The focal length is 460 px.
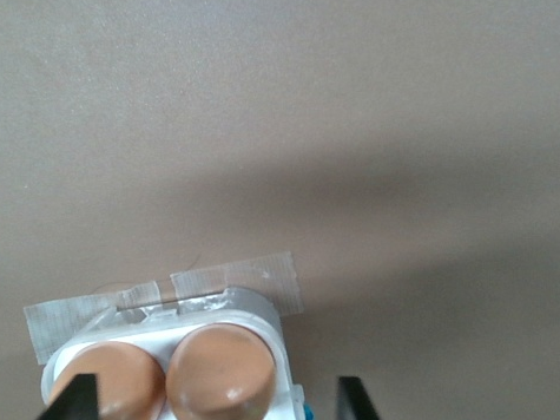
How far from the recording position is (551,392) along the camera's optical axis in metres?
0.224

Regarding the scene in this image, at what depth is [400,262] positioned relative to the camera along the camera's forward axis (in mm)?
210

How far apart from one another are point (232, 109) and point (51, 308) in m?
0.128

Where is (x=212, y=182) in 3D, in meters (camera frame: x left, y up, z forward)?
(0.030, 0.012, 0.202)

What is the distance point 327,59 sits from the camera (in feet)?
0.635

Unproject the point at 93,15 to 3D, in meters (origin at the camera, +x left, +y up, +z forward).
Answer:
(0.078, 0.081, 0.188)

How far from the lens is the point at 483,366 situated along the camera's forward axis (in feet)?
0.725

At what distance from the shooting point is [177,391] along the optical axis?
16.6 cm

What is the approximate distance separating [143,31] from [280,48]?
0.058 meters

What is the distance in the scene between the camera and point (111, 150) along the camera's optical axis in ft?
0.649

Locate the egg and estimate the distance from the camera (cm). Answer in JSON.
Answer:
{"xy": [221, 379], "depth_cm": 16.7}

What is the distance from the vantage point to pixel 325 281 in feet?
0.694

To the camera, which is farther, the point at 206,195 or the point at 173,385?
the point at 206,195

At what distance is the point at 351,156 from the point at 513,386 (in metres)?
0.137

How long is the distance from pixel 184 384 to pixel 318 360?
0.249 ft

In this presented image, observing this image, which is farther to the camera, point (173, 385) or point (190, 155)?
point (190, 155)

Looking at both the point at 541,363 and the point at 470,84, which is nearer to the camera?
the point at 470,84

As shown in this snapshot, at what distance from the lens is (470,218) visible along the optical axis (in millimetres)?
207
